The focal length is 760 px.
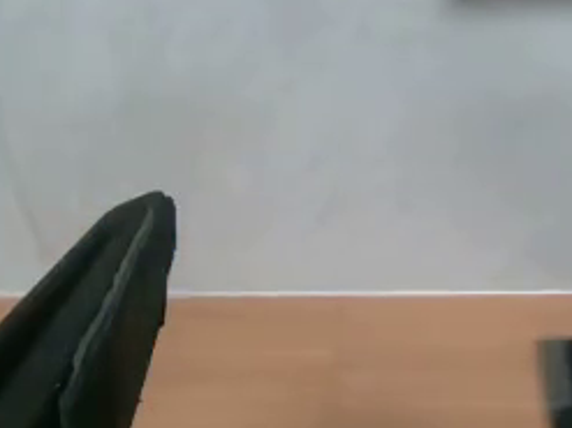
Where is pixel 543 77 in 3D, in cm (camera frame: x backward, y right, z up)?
(-61.9, 21.7, 11.7)

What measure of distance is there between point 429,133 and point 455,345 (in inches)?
7.91

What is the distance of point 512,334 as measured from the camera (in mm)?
699

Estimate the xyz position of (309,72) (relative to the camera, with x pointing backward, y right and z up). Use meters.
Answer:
(-0.660, 0.022, 0.122)

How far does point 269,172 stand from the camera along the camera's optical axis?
2.362ft

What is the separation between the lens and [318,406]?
2.157 ft

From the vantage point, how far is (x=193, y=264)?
78.9 centimetres

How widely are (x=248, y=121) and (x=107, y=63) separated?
12.9 cm

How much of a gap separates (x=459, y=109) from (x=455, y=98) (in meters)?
0.011

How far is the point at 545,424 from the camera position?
59.3cm

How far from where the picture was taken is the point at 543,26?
0.598 m

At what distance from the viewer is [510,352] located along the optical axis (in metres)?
0.677

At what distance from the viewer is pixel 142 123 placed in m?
0.720

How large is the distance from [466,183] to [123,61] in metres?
0.321

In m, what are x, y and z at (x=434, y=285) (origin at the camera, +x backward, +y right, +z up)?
(-0.755, 0.150, -0.072)

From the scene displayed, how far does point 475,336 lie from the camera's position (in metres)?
0.705

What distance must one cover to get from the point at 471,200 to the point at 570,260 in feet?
0.397

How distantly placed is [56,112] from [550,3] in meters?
0.445
